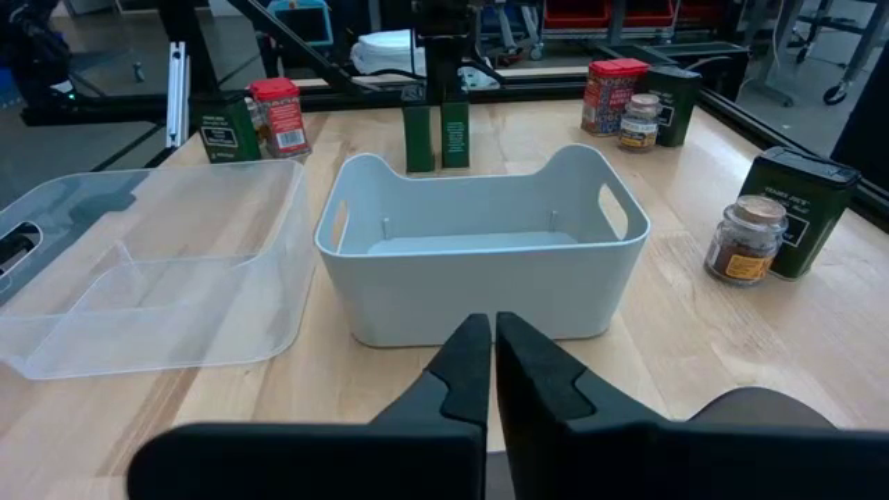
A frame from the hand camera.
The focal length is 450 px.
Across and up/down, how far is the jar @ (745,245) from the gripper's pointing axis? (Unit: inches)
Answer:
It's 7.7 inches right and 1.9 inches down in the gripper's frame.
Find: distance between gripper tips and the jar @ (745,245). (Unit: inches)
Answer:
The gap is 11.2 inches.
